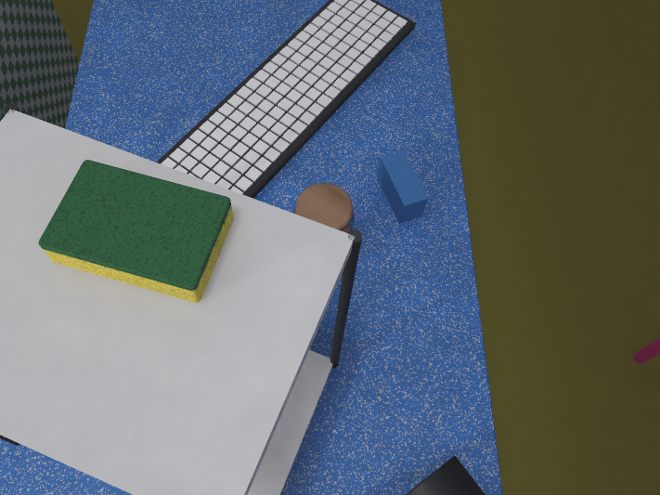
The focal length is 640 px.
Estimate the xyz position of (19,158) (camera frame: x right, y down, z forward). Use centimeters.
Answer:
(-22.5, -6.5, 46.0)

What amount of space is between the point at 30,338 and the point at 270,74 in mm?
586

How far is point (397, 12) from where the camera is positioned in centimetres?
97.7

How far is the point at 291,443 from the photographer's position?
2.200ft

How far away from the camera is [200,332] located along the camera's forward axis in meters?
0.41

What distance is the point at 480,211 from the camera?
5.536 ft

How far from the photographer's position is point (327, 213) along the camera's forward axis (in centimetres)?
67.0

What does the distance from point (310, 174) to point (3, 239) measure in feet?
1.51

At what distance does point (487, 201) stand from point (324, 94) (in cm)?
93.0

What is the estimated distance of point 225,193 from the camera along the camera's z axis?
0.45m

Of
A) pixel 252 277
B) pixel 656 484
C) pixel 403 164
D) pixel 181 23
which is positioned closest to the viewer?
pixel 252 277

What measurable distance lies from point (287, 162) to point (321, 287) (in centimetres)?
44.2

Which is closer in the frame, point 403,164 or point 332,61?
point 403,164

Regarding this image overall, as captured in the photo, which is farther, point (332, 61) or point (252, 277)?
point (332, 61)

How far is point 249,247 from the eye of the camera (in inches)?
17.15

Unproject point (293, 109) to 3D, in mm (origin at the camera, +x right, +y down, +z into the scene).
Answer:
(-49, -189, 864)

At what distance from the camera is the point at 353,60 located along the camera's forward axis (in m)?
0.91
